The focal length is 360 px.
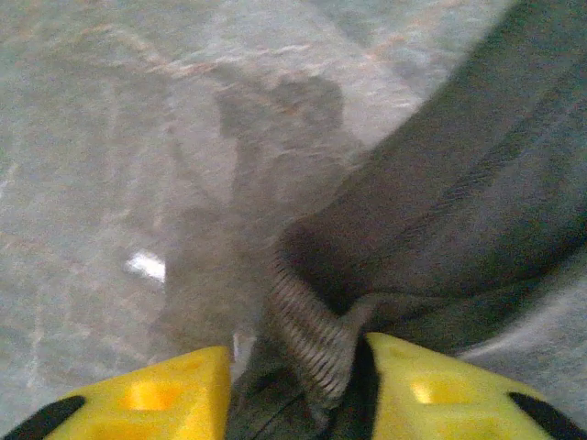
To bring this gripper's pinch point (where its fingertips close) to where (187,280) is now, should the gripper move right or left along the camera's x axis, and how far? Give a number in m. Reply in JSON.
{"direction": "left", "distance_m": 0.027}

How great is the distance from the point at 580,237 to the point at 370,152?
56 mm

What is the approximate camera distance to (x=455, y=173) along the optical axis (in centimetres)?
8.4

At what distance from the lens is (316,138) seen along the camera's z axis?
0.085 metres

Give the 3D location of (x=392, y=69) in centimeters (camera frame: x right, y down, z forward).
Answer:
(2.3, -3.4, 8.1)

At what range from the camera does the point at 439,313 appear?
9.0 centimetres

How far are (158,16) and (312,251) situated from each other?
0.063 meters

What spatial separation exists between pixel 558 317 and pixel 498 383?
35 millimetres

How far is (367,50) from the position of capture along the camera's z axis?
8.0 centimetres

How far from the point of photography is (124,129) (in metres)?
0.083

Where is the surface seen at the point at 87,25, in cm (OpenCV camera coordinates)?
(-4.3, -4.2, 7.7)

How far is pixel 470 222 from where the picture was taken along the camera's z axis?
0.281ft

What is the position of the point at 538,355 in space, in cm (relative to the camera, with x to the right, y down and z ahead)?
(6.3, 3.4, 9.0)

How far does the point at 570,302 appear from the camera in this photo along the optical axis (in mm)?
86

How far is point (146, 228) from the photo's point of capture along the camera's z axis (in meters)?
0.089

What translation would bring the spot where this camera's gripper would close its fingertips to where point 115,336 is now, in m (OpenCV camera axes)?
(-0.048, -0.003, 0.003)

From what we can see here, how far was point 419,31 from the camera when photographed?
79 mm

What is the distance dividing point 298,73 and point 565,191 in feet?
0.224

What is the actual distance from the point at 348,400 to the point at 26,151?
0.094m

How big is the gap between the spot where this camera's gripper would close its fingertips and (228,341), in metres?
0.018
